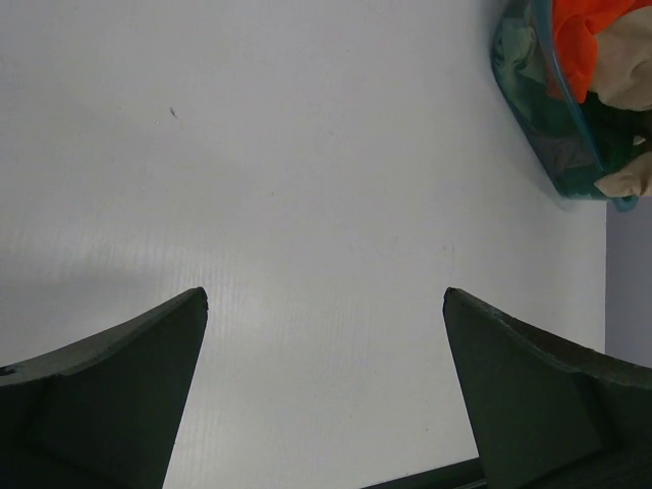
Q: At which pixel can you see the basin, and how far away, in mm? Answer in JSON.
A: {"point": [540, 116], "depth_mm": 526}
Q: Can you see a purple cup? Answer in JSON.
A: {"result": false}
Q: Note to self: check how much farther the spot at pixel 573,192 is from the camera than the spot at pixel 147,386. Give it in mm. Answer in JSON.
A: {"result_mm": 498}
